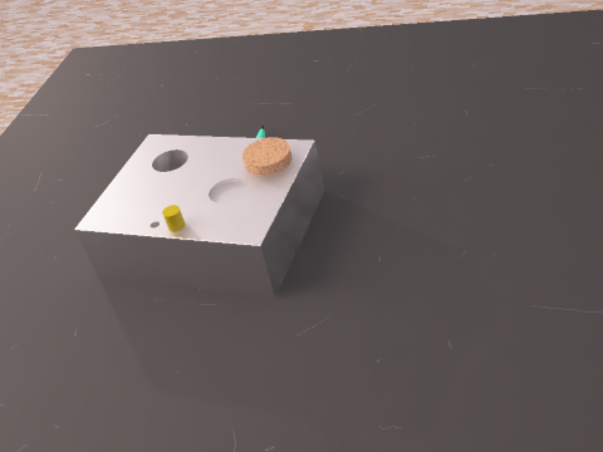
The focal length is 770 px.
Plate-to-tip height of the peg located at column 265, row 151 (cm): 1.1
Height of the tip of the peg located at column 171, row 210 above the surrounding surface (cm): 1.8
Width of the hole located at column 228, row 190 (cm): 3.8
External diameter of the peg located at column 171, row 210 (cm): 1.6
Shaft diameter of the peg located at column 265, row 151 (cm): 4.7
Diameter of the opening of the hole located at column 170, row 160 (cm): 3.8
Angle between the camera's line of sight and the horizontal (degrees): 39
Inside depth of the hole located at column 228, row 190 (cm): 0.4
